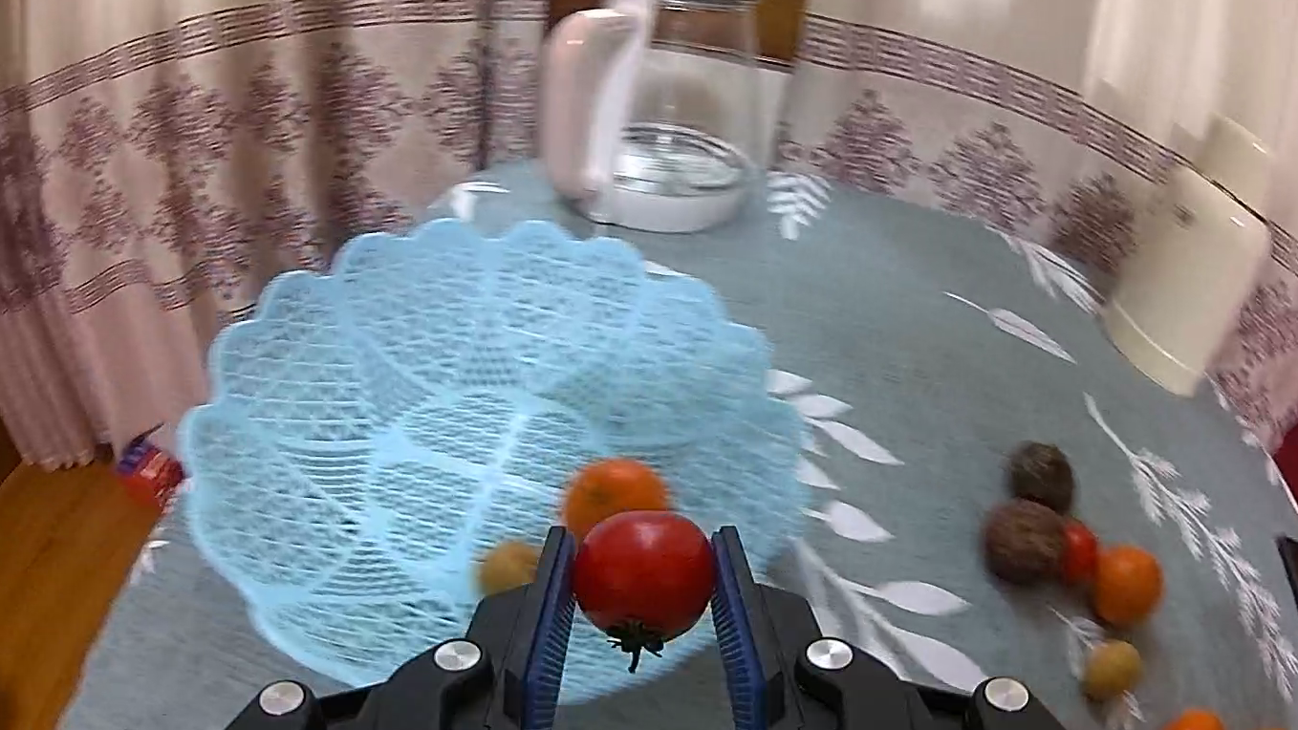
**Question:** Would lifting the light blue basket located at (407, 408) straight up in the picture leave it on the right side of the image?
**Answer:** No.

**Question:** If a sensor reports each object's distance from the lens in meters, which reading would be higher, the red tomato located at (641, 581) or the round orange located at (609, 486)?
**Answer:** The round orange.

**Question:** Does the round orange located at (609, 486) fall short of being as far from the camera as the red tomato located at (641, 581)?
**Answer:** No.

